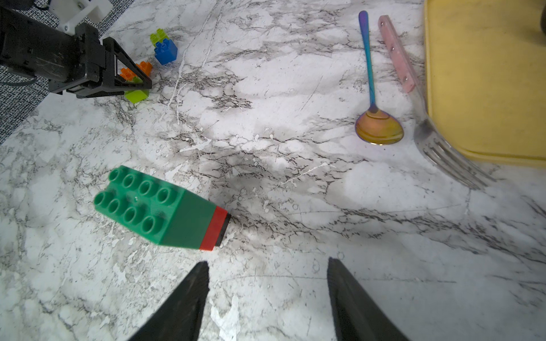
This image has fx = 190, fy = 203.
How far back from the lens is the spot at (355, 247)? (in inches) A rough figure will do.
6
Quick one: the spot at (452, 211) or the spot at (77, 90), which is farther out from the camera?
spot at (77, 90)
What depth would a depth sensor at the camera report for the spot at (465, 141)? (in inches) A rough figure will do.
7
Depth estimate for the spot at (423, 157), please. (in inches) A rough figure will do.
7
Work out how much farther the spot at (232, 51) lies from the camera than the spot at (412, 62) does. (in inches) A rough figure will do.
4
